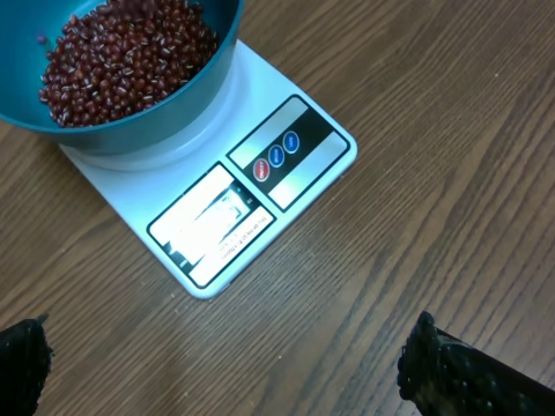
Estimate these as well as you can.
- measured depth of the scale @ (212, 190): 251 mm
- left/right shift for the scale: 13 mm to the left
